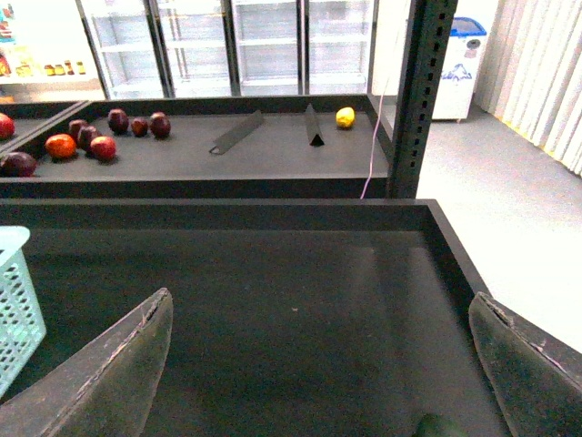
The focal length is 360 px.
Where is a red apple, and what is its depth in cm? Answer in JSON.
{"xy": [104, 147], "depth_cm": 114.5}
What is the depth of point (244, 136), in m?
1.297
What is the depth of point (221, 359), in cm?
54.4
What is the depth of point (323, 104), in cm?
146.9
